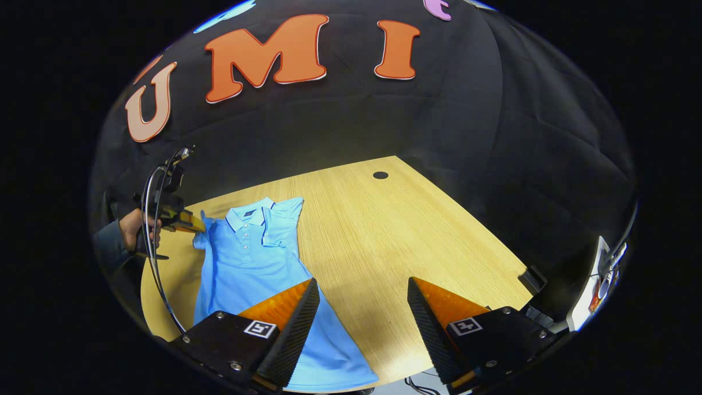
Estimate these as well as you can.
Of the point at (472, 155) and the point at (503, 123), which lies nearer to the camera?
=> the point at (503, 123)
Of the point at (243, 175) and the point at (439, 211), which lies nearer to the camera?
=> the point at (439, 211)
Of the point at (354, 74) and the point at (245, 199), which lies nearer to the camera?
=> the point at (354, 74)
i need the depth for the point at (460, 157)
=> 68.6 centimeters
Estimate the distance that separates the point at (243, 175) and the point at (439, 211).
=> 67.9 centimeters
